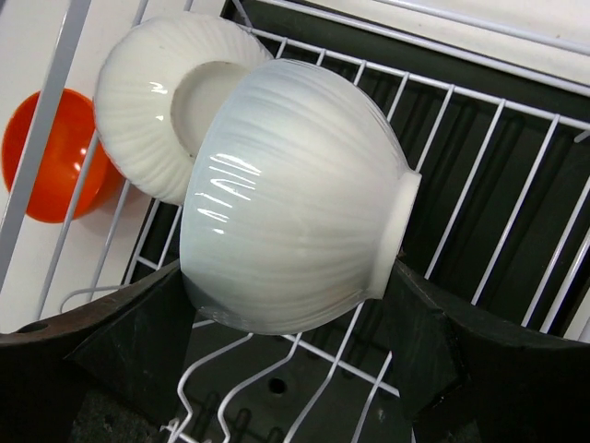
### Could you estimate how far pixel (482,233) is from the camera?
220 millimeters

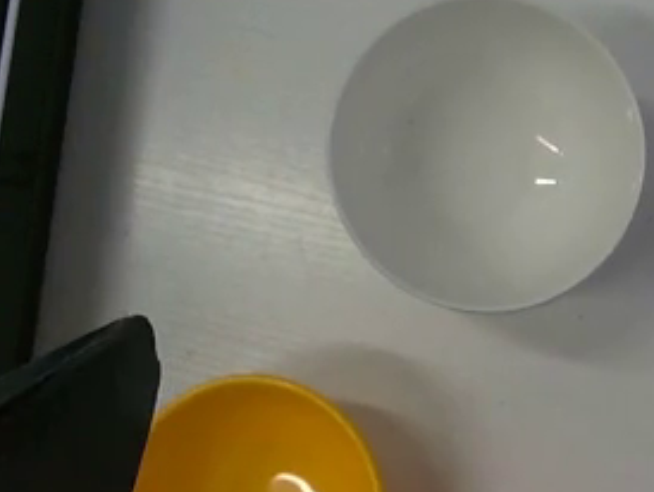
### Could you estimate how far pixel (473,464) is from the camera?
415 millimeters

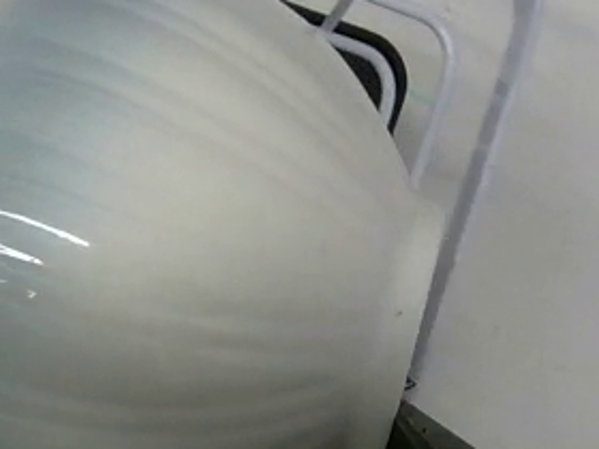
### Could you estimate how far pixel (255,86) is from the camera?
116 millimeters

